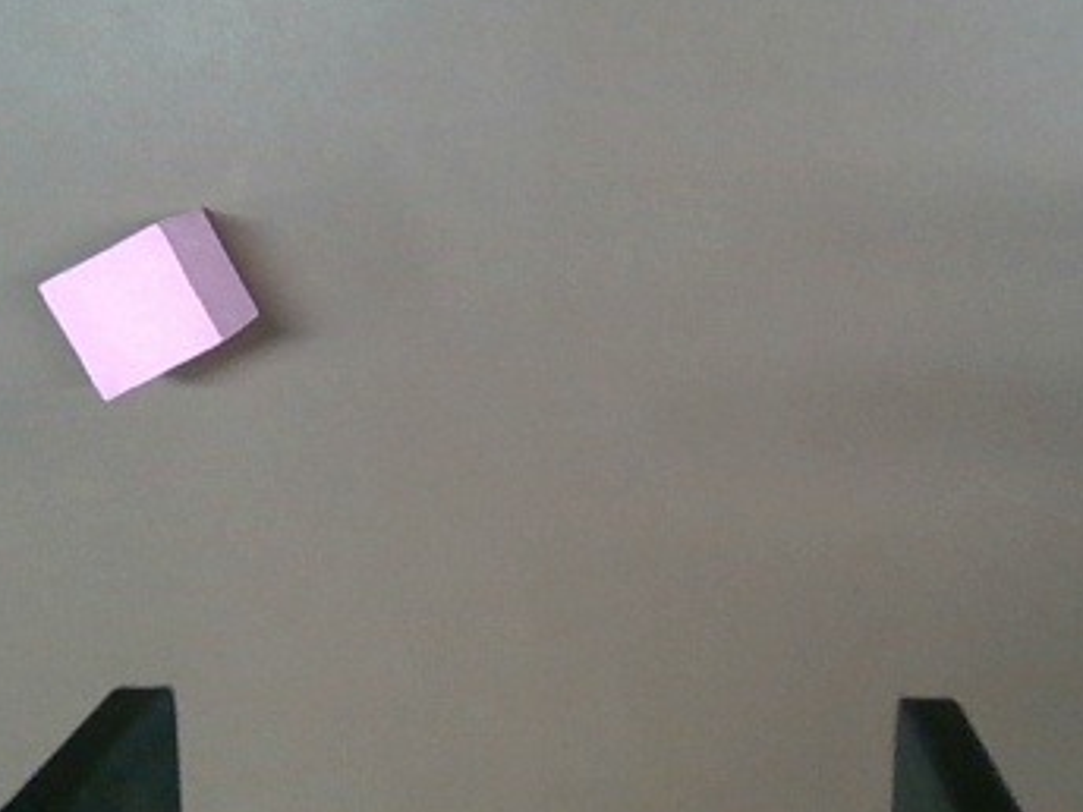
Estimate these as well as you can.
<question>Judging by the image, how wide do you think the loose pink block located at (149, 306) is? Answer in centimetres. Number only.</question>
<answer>8.1</answer>
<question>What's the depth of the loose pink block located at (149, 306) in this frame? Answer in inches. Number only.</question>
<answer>21.0</answer>
